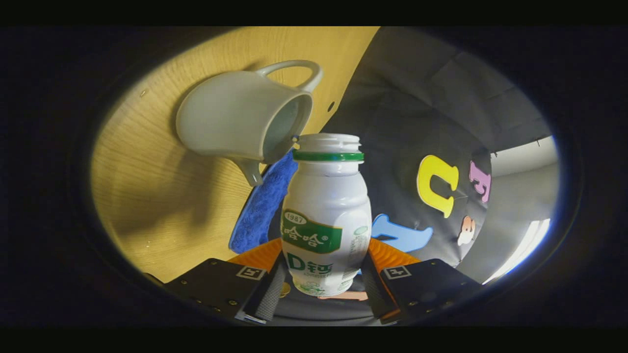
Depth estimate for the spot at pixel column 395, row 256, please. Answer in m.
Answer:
Approx. 0.088 meters.
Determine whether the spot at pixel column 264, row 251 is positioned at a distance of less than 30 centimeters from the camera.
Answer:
Yes.
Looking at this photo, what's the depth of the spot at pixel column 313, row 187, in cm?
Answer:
Approx. 7.9 centimeters.
